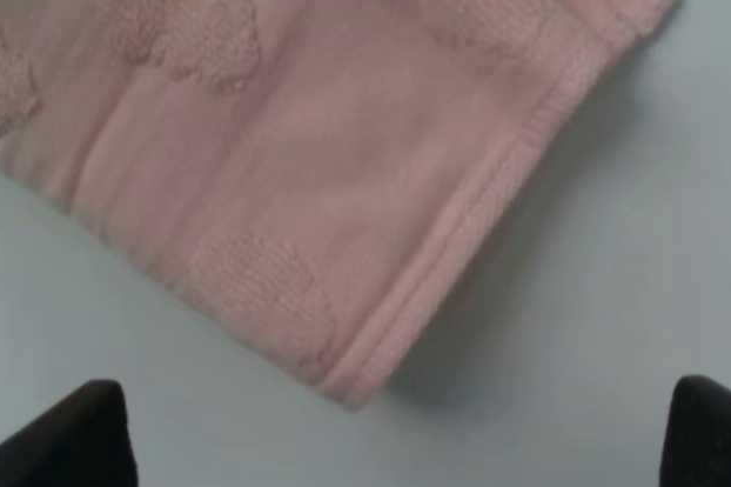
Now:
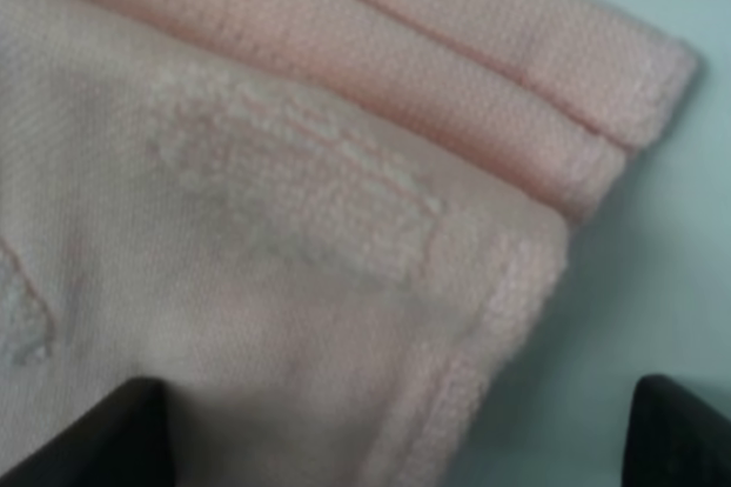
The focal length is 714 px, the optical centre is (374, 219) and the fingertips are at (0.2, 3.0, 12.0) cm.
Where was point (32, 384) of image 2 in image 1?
[219, 109]
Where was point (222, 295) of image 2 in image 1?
[387, 62]
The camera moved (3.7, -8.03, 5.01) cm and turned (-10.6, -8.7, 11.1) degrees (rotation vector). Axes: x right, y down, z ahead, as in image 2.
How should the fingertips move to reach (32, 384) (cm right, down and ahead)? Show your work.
Same point in image 1: (219, 109)
Lens distortion: small
Corrected for the turn = (219, 109) rotated by (10.6, 8.7, -11.1) degrees = (294, -4)
Disparity in y = -4 - 384 = -388 px
Pixels from centre = -4 - 219 = -223 px
Depth = (focal length * move down - pixels from centre * move ahead) / disparity = (714 * (-8.03) - (-223) * 5.01) / (-388) = (-5733.42 - (-1117.23)) / (-388) = -4616.19 / (-388) = 11.9 cm
Right of the camera = (x - centre x) * depth / focal length = (32 - 374) * 11.9 / 714 = -5.7 cm
Down from the camera = (y - centre y) * depth / focal length = (384 - 219) * 11.9 / 714 = 2.8 cm
From the fingertips = (right, down, depth) - fingertips = (-5.7, 2.8, 11.9) - (0.2, 3.0, 12.0) = (-5.9, -0.2, -0.1) cm
Between the fingers? no
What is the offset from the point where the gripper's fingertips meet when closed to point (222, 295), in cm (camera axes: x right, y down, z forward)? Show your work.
Same point in image 1: (387, 62)
Lens distortion: small
Corrected for the turn = (387, 62) rotated by (10.6, 8.7, -11.1) degrees = (454, -97)
Disparity in y = -97 - 295 = -392 px
Pixels from centre = -97 - 219 = -316 px
Depth = (focal length * move down - pixels from centre * move ahead) / disparity = (714 * (-8.03) - (-316) * 5.01) / (-392) = (-5733.42 - (-1583.16)) / (-392) = -4150.26 / (-392) = 10.6 cm
Right of the camera = (x - centre x) * depth / focal length = (222 - 374) * 10.6 / 714 = -2.3 cm
Down from the camera = (y - centre y) * depth / focal length = (295 - 219) * 10.6 / 714 = 1.1 cm
From the fingertips = (right, down, depth) - fingertips = (-2.3, 1.1, 10.6) - (0.2, 3.0, 12.0) = (-2.5, -1.9, -1.4) cm
Between the fingers? no
